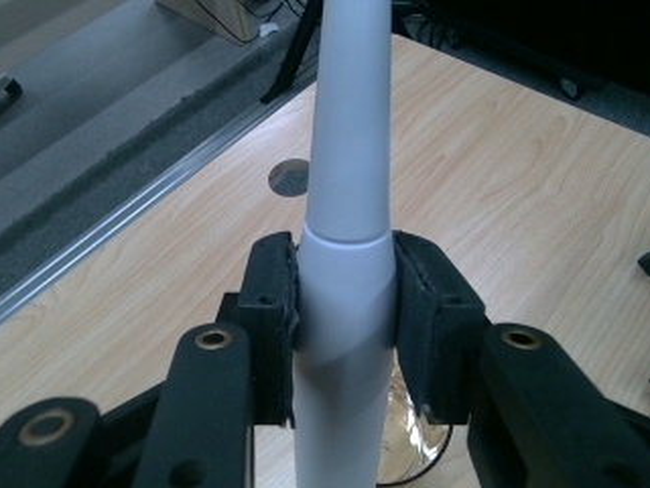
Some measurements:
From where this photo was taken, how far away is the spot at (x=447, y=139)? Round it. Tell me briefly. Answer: Roughly 0.45 metres.
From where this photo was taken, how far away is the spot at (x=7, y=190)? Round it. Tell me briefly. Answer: Roughly 1.29 metres.
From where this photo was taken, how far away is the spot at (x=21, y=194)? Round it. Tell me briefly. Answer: Roughly 1.27 metres.
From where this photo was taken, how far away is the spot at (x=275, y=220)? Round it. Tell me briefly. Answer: Roughly 0.41 metres.
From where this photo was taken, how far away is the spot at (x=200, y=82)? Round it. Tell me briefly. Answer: Roughly 1.48 metres.
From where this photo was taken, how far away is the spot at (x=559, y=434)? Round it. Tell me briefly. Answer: Roughly 0.05 metres.
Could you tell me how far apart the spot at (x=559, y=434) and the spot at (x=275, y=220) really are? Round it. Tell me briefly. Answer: About 0.37 metres apart.
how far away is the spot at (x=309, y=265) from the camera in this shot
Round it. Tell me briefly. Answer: About 0.09 metres from the camera.
